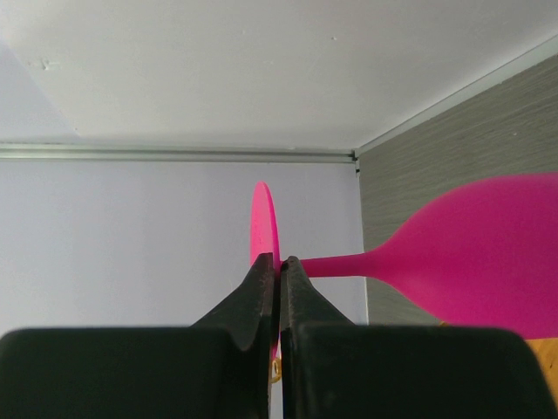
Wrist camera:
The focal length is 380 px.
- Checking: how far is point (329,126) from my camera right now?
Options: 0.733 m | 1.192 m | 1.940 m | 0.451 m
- 0.733 m
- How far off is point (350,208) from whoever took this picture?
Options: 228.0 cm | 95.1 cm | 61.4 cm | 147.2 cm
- 95.1 cm
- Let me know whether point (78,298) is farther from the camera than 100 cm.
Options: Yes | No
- No
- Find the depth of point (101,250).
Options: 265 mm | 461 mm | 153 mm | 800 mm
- 800 mm
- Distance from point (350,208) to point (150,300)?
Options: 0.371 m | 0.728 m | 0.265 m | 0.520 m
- 0.520 m
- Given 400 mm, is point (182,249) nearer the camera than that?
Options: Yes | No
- No
